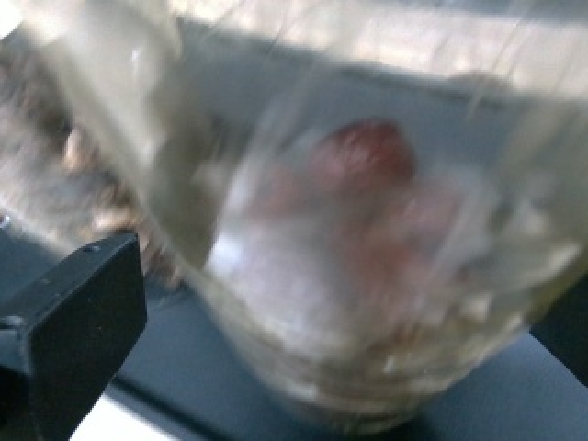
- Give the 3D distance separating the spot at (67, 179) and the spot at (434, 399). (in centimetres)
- around 13.2 centimetres
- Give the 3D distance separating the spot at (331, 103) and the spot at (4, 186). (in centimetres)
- around 16.0 centimetres
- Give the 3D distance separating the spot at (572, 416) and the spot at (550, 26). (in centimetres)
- around 22.6 centimetres
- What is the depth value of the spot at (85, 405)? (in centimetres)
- around 6.7 centimetres
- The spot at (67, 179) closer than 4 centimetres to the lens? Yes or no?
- no
